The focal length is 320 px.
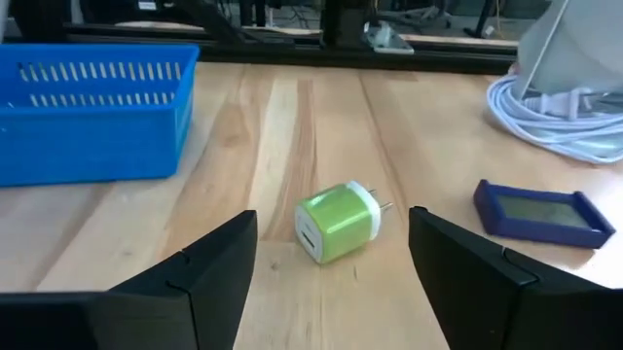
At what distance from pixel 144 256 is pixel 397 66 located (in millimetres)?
354

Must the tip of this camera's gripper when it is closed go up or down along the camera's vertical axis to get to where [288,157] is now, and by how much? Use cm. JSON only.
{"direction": "up", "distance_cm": 3.0}

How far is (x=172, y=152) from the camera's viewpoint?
0.19 m

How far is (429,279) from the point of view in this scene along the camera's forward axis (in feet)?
0.30

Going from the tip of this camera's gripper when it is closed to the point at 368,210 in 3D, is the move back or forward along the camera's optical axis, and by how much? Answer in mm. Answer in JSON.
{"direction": "forward", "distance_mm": 46}

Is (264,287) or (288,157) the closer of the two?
(264,287)

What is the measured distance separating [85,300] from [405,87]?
0.37 meters

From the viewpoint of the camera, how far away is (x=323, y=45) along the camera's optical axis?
1.288ft

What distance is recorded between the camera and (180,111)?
194 mm

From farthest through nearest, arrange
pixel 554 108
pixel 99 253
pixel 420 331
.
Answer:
pixel 554 108 > pixel 99 253 > pixel 420 331

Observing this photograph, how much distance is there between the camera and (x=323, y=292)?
0.15 metres

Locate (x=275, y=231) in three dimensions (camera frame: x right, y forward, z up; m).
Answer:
(-0.019, 0.177, -0.033)

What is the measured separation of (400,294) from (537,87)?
0.784 ft

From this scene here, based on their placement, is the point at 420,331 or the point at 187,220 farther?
the point at 187,220

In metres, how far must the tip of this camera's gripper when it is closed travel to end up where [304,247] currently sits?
0.06

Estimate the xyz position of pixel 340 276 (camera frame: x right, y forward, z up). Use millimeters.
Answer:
(15, 156, -51)

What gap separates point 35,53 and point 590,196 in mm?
412

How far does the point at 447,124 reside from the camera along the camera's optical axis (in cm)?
28.9

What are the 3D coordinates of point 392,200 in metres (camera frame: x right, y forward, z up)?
(0.053, 0.203, -0.018)

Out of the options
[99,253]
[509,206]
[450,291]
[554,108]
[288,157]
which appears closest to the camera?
[450,291]

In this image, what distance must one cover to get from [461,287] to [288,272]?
0.10 metres

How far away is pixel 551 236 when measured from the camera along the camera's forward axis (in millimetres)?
176

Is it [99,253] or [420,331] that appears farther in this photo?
[99,253]

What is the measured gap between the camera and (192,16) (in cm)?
35.8

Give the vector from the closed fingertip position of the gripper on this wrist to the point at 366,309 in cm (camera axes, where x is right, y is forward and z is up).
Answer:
(1.5, 3.4, -4.3)

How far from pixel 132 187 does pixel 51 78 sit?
5.09 inches

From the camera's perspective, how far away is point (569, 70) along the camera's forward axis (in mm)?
251
